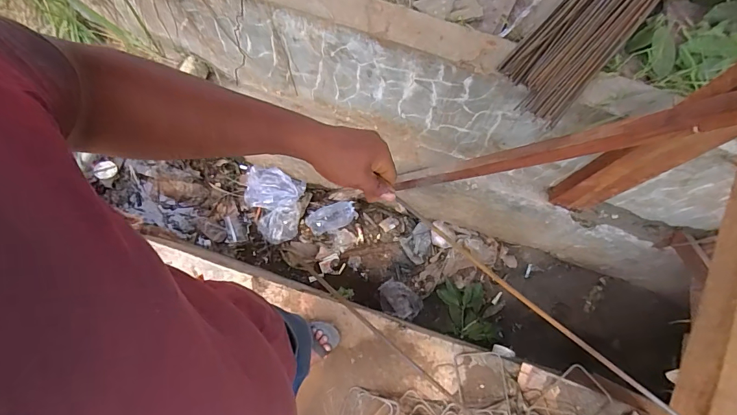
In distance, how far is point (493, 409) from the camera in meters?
1.203

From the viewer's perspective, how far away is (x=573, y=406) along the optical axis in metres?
1.181

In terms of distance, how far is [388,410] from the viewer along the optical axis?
1.200m

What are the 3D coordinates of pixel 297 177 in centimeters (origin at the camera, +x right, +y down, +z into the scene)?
(-33.6, -13.9, 185.3)

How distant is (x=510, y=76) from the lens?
988mm

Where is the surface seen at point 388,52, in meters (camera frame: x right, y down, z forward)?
(0.056, -0.422, 1.069)

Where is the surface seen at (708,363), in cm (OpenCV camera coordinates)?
(38.5, 17.7, 44.4)

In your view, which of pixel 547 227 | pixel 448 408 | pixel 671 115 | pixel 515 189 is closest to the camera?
pixel 671 115

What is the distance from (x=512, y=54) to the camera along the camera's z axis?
1.005 m

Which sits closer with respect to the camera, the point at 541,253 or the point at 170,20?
the point at 170,20

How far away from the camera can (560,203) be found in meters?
1.370

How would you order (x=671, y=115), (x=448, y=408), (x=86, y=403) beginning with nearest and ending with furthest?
(x=86, y=403)
(x=671, y=115)
(x=448, y=408)

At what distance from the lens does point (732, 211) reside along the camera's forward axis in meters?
0.533

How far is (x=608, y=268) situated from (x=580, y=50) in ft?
3.551

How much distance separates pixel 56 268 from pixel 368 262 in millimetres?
1695

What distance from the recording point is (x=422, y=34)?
102.3 centimetres

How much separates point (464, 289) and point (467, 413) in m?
0.643

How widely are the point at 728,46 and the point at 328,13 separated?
105.4 cm

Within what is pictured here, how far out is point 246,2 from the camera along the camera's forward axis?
3.527ft

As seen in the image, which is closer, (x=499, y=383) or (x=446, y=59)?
(x=446, y=59)

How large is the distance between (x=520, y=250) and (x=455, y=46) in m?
1.099

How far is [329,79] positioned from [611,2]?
82.1 cm

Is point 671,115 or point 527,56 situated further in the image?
point 527,56
